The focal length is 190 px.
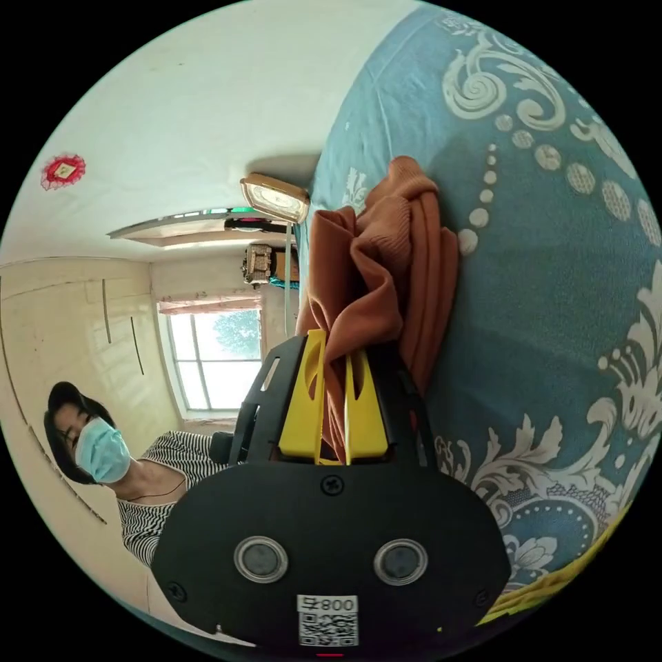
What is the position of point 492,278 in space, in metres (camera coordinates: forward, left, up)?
(0.098, -0.106, 0.037)

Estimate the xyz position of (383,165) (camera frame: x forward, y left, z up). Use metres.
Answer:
(0.207, -0.074, 0.242)

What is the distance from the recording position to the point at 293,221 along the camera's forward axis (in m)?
1.09

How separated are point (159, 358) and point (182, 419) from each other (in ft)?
5.16

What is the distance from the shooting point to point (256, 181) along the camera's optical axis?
27.02 inches

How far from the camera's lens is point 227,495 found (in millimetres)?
39

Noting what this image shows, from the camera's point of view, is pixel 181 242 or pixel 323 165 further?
pixel 181 242

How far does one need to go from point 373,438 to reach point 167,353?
4720 mm

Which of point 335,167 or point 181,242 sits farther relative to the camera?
point 181,242

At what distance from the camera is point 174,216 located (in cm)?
102.1

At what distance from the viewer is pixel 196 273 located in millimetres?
2866

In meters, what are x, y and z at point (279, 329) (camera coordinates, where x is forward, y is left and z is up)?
(3.558, 0.961, 0.118)

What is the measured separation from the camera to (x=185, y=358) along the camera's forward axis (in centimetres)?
348.9

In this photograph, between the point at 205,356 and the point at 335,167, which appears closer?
the point at 335,167

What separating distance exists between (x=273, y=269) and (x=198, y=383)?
3.16m

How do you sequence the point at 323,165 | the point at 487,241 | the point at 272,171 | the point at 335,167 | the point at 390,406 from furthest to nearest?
the point at 272,171
the point at 323,165
the point at 335,167
the point at 487,241
the point at 390,406

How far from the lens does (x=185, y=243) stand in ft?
6.02

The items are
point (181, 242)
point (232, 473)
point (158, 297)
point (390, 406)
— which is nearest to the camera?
point (232, 473)

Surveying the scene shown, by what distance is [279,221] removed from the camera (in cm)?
124.8

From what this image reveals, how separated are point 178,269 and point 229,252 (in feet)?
3.56

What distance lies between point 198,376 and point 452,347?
473.2cm

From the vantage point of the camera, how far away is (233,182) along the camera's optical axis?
0.75 m

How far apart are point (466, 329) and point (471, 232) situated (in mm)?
72
